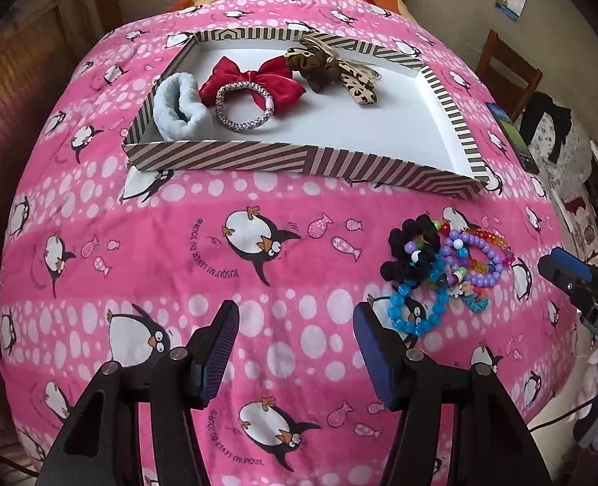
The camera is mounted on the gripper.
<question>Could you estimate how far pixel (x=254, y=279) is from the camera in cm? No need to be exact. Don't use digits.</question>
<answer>Sixteen centimetres</answer>
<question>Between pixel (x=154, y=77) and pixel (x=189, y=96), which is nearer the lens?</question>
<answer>Pixel (x=189, y=96)</answer>
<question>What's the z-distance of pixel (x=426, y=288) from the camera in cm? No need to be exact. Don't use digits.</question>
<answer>Eighteen centimetres</answer>
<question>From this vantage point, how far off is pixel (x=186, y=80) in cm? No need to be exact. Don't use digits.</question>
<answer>Sixteen centimetres</answer>
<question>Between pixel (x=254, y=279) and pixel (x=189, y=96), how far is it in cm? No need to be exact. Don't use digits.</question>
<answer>Fifteen centimetres</answer>
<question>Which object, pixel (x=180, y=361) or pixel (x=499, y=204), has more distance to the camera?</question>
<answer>Pixel (x=499, y=204)</answer>
